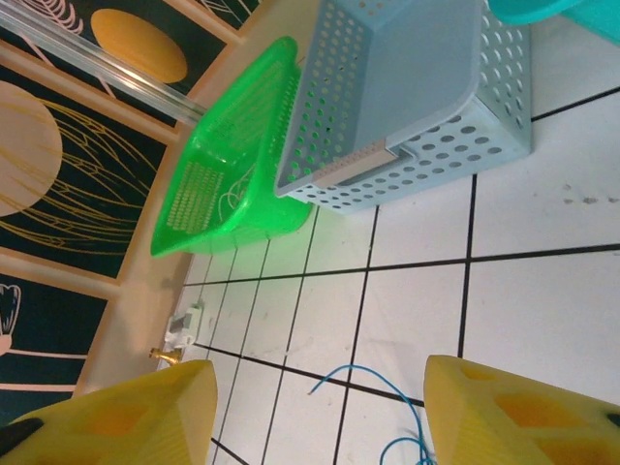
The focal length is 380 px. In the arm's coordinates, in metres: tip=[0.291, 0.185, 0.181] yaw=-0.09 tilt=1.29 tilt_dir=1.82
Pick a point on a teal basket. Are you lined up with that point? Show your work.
Teal basket: at (604, 18)
Spot straight below the gripper: (600, 451)
Error right in the image ~ 0.100 m
Error up in the image ~ 0.160 m
Image right, in the arm's axes = (cos(yaw), sin(yaw)) = (cos(-0.09), sin(-0.09)) = (0.996, -0.090)
Image up, in the arm's axes = (-sin(yaw), cos(yaw)) = (0.090, 0.996)
Move = error right * image right + error up * image up = 0.100 * (0.996, -0.090) + 0.160 * (0.090, 0.996) = (0.114, 0.150) m
Target = tip + move = (0.291, 0.185) + (0.114, 0.150) = (0.405, 0.335) m
Length of the move = sqrt(0.114**2 + 0.150**2) = 0.188 m
Lined up (within 0.02 m)? 0.188 >= 0.02, so no
